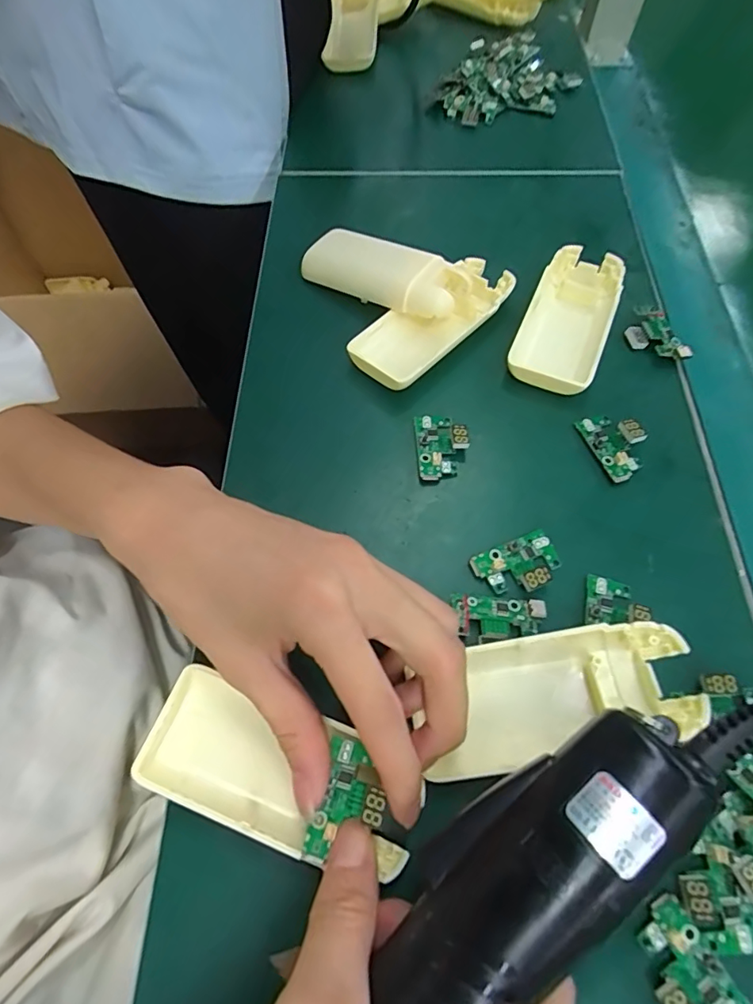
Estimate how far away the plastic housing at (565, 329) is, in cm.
29.6
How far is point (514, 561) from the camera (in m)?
0.230
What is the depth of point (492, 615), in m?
0.221
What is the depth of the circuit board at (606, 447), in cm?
26.3
